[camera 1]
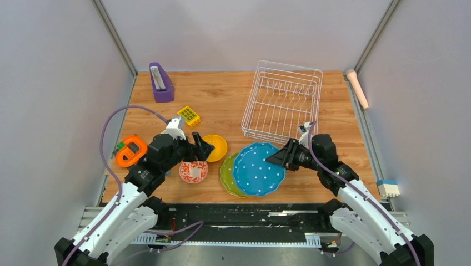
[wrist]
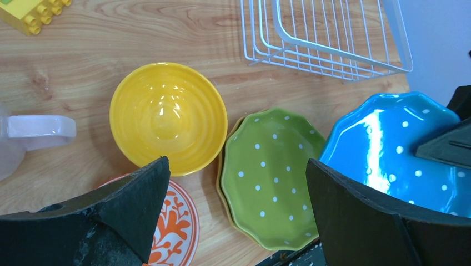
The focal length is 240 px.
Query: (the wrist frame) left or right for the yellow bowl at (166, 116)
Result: left
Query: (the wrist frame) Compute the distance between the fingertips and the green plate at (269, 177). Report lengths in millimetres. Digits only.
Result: 195
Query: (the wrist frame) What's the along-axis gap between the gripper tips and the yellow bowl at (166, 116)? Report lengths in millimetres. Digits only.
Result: 114
